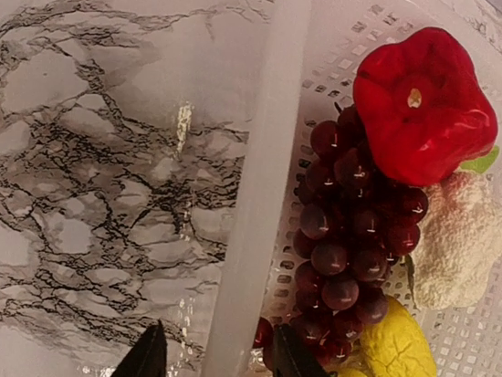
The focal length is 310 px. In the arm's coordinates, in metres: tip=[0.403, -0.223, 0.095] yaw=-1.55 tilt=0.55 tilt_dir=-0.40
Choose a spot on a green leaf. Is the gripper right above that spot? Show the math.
Green leaf: at (478, 165)
Where the gripper would land: (218, 338)
Offset right in the image: about 0.165 m
Offset up in the image: about 0.060 m
Image right, in the arm's axes = (cos(yaw), sin(yaw)) = (cos(-1.55), sin(-1.55)) = (0.021, -1.000)
Image up, in the arm's axes = (-sin(yaw), cos(yaw)) = (1.000, 0.021)
Move = offset right * image right + offset up * image up = 0.165 * (0.021, -1.000) + 0.060 * (1.000, 0.021) = (0.063, -0.164) m
New position = tip + move = (0.403, -0.223) + (0.063, -0.164) = (0.466, -0.387) m
Length of the move = sqrt(0.063^2 + (-0.164)^2) = 0.176 m
Lined up (within 0.02 m)? 0.176 >= 0.02, so no
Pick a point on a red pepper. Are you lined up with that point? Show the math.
Red pepper: at (427, 115)
Where the gripper would land: (218, 338)
Offset right in the image: about 0.090 m
Offset up in the image: about 0.078 m
Image right, in the arm's axes = (cos(yaw), sin(yaw)) = (cos(-1.55), sin(-1.55)) = (0.021, -1.000)
Image up, in the arm's axes = (-sin(yaw), cos(yaw)) = (1.000, 0.021)
Move = offset right * image right + offset up * image up = 0.090 * (0.021, -1.000) + 0.078 * (1.000, 0.021) = (0.080, -0.088) m
New position = tip + move = (0.403, -0.223) + (0.080, -0.088) = (0.483, -0.311) m
Length of the move = sqrt(0.080^2 + (-0.088)^2) = 0.119 m
Lined up (within 0.02 m)? 0.119 >= 0.02, so no
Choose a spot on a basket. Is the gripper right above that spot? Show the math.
Basket: at (342, 5)
Where the gripper would land: (218, 338)
Offset right in the image: about 0.065 m
Offset up in the image: about 0.135 m
Image right, in the arm's axes = (cos(yaw), sin(yaw)) = (cos(-1.55), sin(-1.55)) = (0.021, -1.000)
Image up, in the arm's axes = (-sin(yaw), cos(yaw)) = (1.000, 0.021)
Move = offset right * image right + offset up * image up = 0.065 * (0.021, -1.000) + 0.135 * (1.000, 0.021) = (0.136, -0.062) m
New position = tip + move = (0.403, -0.223) + (0.136, -0.062) = (0.539, -0.285) m
Length of the move = sqrt(0.136^2 + (-0.062)^2) = 0.149 m
Lined up (within 0.02 m)? 0.149 >= 0.02, so no
